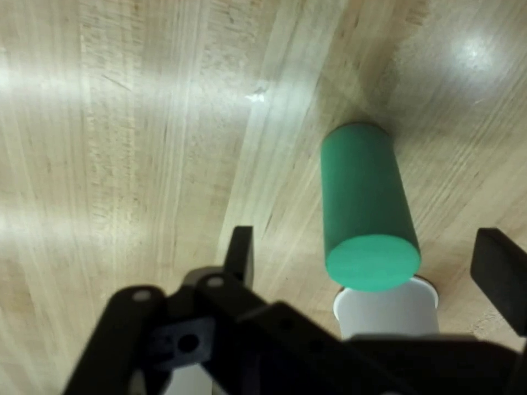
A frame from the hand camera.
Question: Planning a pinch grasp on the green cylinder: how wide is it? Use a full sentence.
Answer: Side to side, the width of the green cylinder is about 35 millimetres.

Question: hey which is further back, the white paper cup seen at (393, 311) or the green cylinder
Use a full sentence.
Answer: Comparing the white paper cup seen at (393, 311) with the green cylinder, the object at greater depth is the white paper cup.

